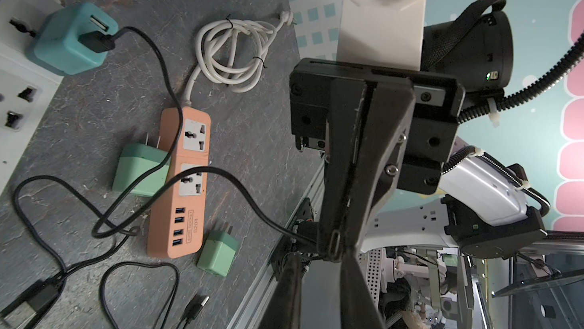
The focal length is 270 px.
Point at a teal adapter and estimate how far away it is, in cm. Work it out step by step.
Location: (56, 51)
Opposite edges: (55, 72), (95, 6)
Span in the image = sqrt((95 - 55)^2 + (72 - 6)^2) = 77 px
Actual span: about 5.4 cm
Depth = focal length * actual span / span in the image = 270 * 5.4 / 77 = 18.9 cm
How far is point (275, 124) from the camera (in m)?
0.58
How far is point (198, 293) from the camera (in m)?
0.35
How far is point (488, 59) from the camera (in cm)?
22.0
